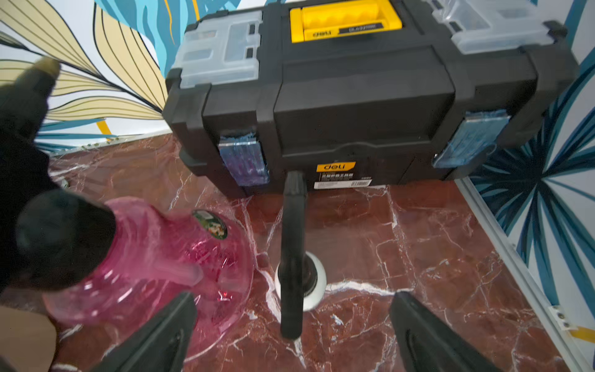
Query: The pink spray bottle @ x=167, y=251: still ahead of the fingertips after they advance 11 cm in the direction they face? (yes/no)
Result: No.
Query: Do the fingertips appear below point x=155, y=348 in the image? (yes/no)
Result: No.
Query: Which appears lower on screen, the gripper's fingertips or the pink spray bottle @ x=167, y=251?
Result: The gripper's fingertips.
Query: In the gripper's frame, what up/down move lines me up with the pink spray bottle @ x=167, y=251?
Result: Down 2.0 cm.
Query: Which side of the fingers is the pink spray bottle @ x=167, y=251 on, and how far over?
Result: Left 9.1 cm.
